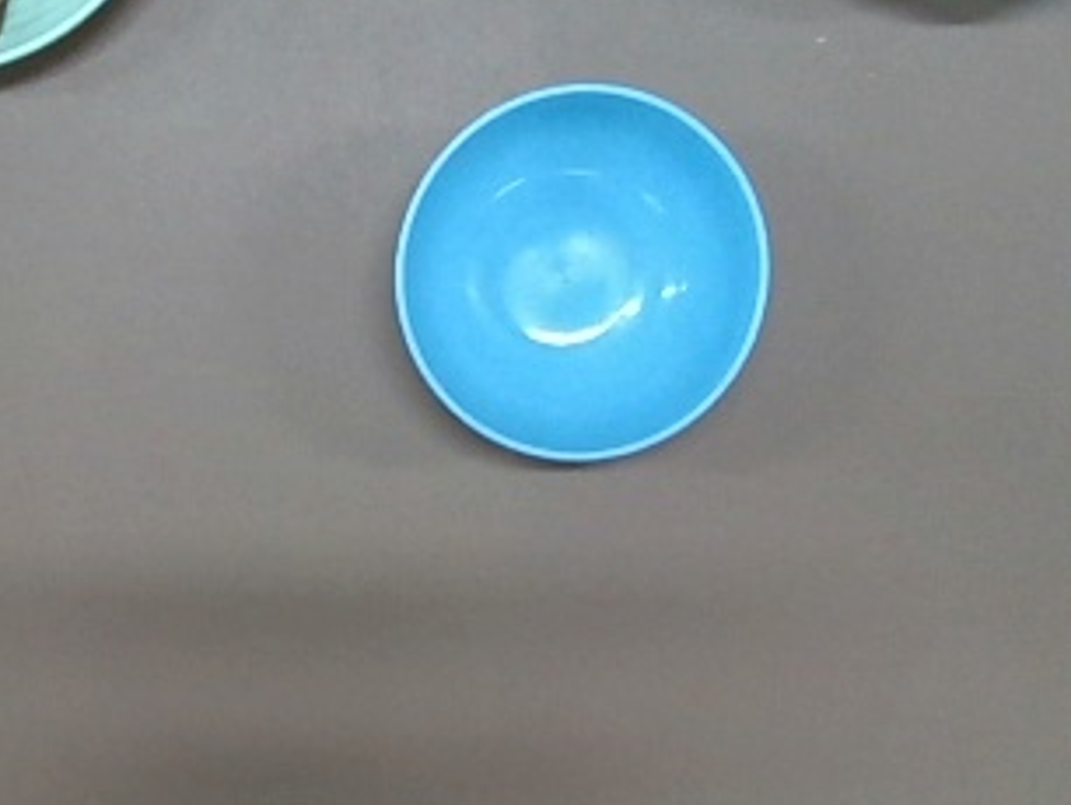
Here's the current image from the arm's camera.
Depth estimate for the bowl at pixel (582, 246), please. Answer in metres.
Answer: I'd estimate 0.524m.
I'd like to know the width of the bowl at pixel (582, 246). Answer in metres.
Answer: About 0.134m, judging by the image.
